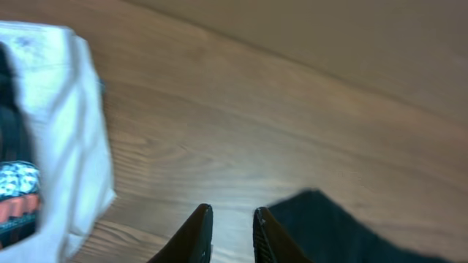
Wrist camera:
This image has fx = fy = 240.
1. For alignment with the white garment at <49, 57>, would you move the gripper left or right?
Left
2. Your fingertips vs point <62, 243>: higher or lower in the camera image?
Higher
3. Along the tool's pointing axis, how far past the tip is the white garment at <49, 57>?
20.0 cm
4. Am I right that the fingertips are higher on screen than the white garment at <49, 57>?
No
